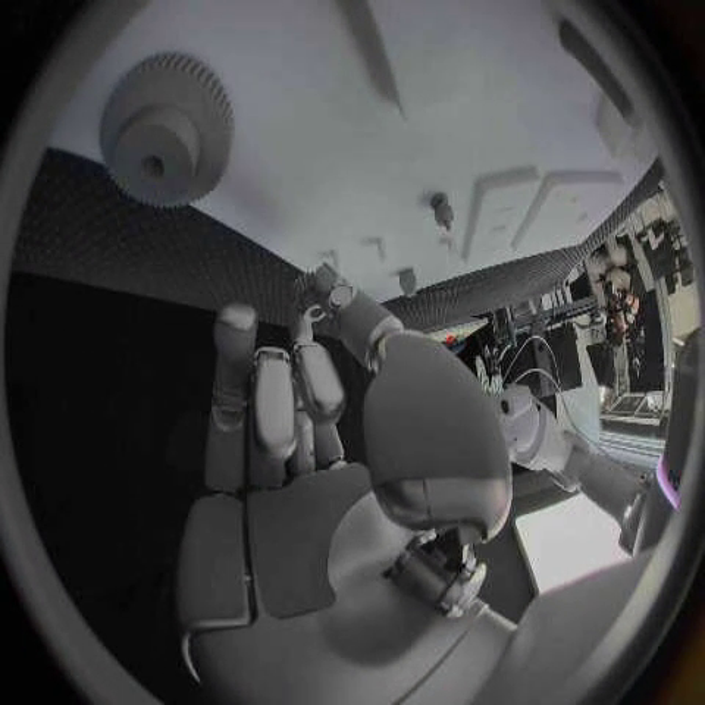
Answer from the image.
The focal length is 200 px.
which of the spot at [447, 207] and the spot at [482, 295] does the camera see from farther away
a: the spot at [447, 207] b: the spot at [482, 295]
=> b
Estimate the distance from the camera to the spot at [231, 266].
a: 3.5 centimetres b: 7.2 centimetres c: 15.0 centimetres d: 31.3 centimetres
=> c
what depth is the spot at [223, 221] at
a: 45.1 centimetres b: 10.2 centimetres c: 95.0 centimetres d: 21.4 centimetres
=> b
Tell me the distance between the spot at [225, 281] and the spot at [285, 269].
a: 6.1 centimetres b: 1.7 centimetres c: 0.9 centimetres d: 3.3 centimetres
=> a
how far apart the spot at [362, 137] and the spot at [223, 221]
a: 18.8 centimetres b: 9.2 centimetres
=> b
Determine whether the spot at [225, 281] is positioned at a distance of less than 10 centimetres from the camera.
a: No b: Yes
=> a
